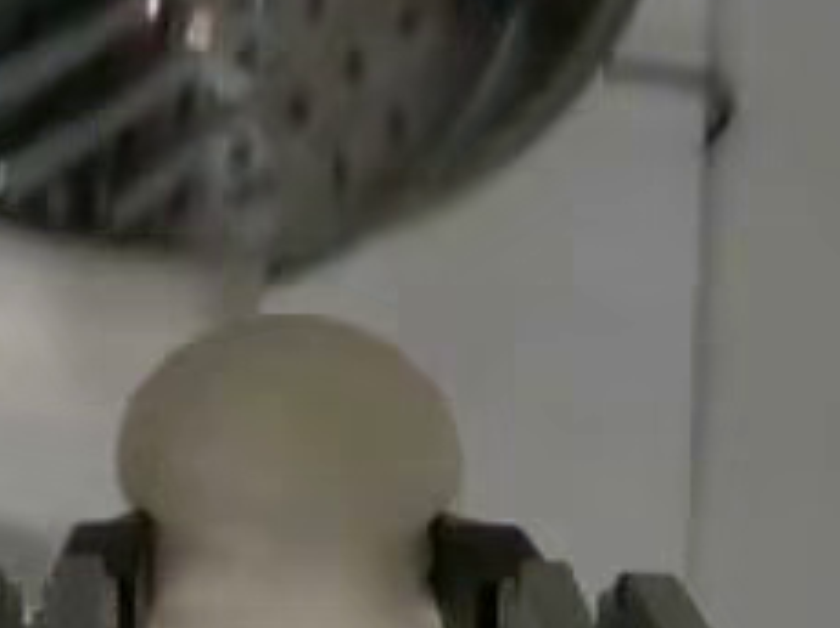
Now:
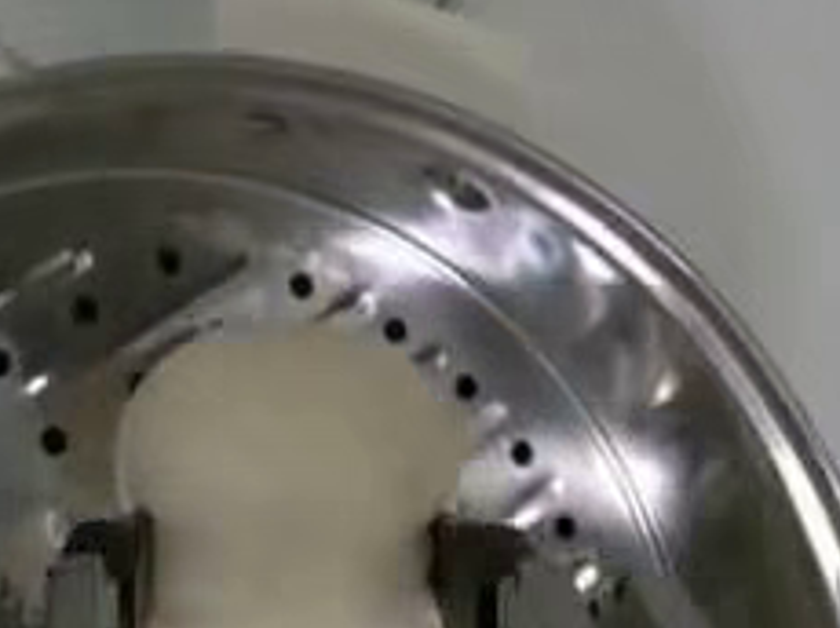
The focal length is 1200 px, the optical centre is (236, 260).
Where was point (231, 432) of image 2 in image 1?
moved
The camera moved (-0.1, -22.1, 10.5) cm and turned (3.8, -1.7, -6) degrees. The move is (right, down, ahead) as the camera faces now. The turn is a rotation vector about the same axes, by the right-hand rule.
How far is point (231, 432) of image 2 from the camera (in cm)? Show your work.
Same point in image 1: it moved, so can't triangulate
Estimated depth: about 22.9 cm
